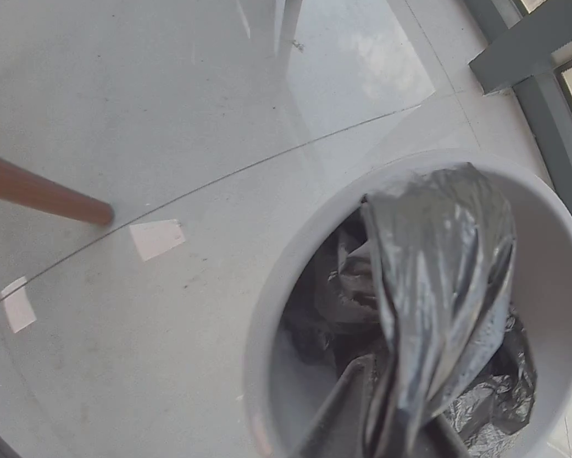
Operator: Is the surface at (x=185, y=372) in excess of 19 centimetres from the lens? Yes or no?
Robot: yes
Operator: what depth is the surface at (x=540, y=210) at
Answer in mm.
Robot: 113 millimetres
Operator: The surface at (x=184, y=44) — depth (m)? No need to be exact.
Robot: 0.35 metres
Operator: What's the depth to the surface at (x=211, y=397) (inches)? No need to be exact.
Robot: 14 inches
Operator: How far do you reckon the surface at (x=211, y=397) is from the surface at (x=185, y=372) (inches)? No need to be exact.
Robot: 2 inches
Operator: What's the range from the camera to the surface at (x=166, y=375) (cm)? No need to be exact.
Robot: 35 centimetres
